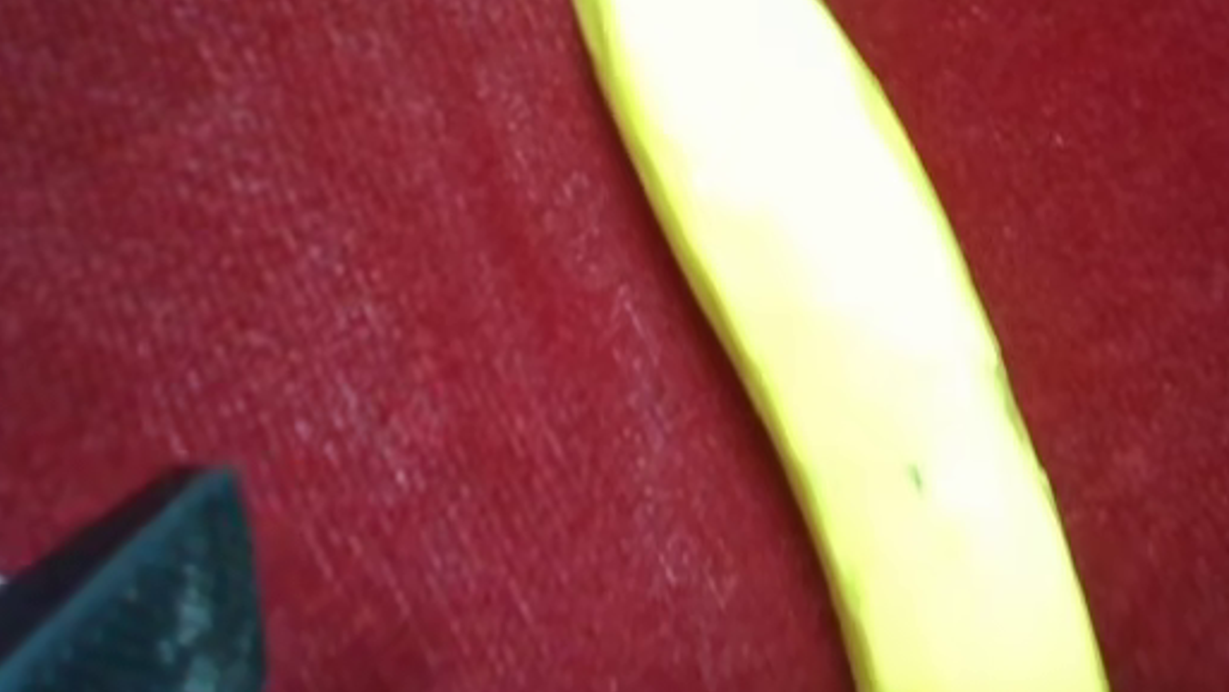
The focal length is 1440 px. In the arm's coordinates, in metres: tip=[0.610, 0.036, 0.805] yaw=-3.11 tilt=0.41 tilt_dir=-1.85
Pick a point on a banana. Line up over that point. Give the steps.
Banana: pixel (808, 302)
Going straight down, the gripper lands at: (708, 406)
Error right in the image ≈ 0.009 m
Error up in the image ≈ 0.017 m
Image right, in the arm's axes = (cos(yaw), sin(yaw)) = (cos(-3.11), sin(-3.11)) = (-1.000, -0.032)
Image up, in the arm's axes = (-sin(yaw), cos(yaw)) = (0.032, -1.000)
Move = error right · image right + error up · image up = 0.009 · (-1.000, -0.032) + 0.017 · (0.032, -1.000) = (-0.008, -0.017) m
Target = tip + move = (0.610, 0.036) + (-0.008, -0.017) = (0.602, 0.019) m
Distance to move = √((-0.008)² + (-0.017)²) = 0.019 m
Lined up before moving (within 0.02 m)? 0.019 < 0.02, so yes
